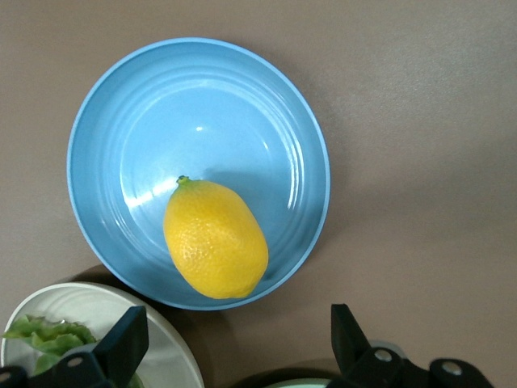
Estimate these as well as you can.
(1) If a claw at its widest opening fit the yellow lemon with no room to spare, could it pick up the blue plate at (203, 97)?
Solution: no
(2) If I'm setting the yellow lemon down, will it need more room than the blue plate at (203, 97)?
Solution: no
